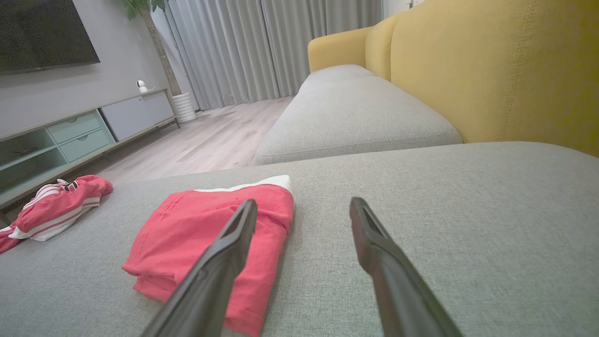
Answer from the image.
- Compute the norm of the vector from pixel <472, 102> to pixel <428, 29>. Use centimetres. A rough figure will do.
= 40
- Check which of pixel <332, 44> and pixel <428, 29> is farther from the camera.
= pixel <332, 44>
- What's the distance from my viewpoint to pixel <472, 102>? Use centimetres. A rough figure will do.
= 54
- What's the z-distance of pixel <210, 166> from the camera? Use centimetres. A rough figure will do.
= 157
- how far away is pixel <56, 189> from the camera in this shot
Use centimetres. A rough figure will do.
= 39
